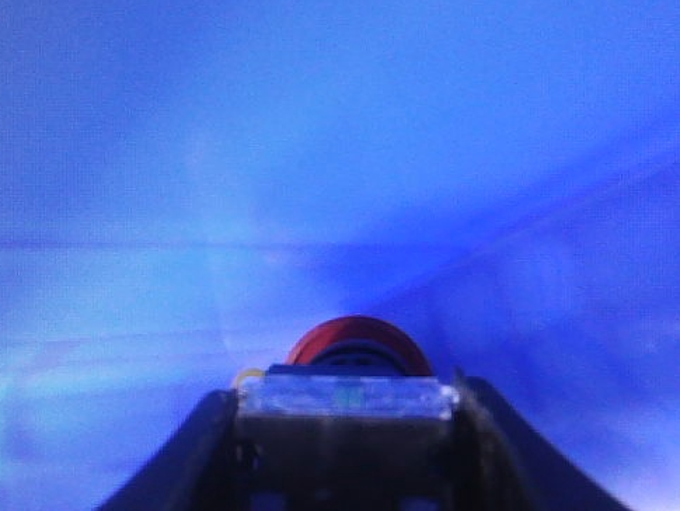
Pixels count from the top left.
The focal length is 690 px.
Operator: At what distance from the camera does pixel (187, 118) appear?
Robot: 3.3 inches
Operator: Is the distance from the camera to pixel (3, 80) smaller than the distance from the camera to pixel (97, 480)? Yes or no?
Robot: yes
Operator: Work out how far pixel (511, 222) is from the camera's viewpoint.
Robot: 5.8 inches
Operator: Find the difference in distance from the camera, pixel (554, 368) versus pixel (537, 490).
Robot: 2.6 inches
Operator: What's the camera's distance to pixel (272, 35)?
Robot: 2.8 inches
